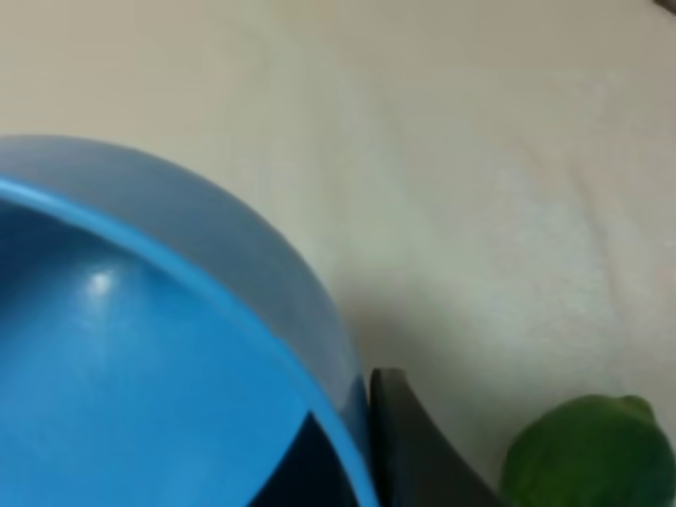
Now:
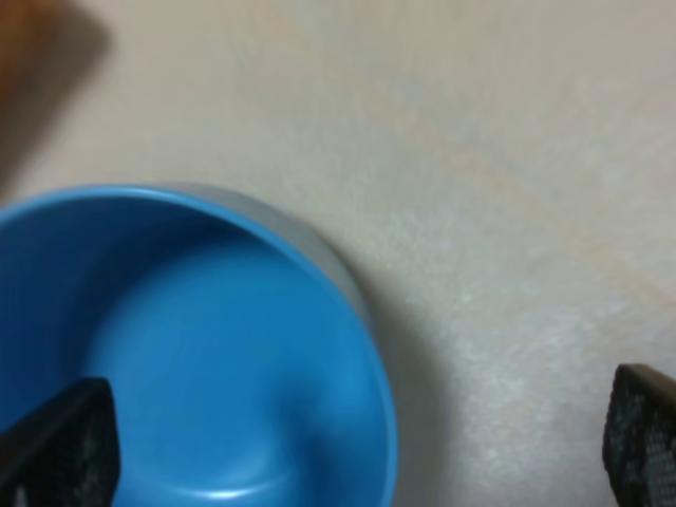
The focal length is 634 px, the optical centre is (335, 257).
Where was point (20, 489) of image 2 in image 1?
on the gripper
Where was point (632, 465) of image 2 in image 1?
on the gripper
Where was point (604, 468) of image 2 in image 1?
on the gripper
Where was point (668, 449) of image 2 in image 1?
on the gripper
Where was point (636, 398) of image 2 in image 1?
on the gripper
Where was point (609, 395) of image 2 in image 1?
on the gripper
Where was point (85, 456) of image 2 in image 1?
on the gripper
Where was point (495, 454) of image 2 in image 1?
out of view
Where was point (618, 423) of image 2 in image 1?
on the gripper
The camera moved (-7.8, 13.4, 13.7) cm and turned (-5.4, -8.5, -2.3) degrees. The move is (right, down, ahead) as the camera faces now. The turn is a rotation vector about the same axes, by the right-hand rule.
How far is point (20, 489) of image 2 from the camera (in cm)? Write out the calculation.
Same point in image 1: it moves with the camera, so can't triangulate
Estimated depth: about 8.2 cm
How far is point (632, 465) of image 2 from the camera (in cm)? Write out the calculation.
Same point in image 1: it moves with the camera, so can't triangulate
Estimated depth: about 10.1 cm
